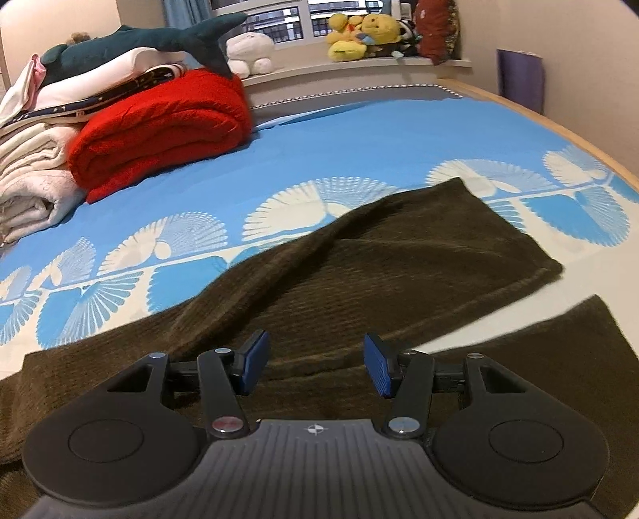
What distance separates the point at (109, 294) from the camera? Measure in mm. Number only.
399
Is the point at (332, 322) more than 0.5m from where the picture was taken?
no
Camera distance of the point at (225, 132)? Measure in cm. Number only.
70.5
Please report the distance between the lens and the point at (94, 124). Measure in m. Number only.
0.592
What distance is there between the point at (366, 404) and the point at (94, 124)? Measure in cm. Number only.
92.0
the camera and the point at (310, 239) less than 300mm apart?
no
